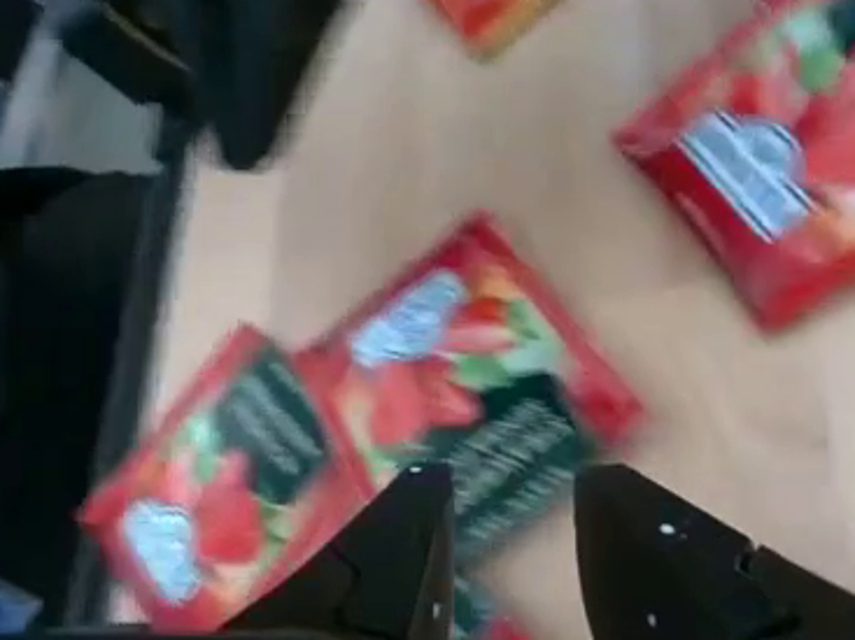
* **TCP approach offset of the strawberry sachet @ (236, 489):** 84 mm
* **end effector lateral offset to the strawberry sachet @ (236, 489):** Left: 66 mm
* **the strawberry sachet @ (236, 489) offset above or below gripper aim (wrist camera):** Down: 52 mm
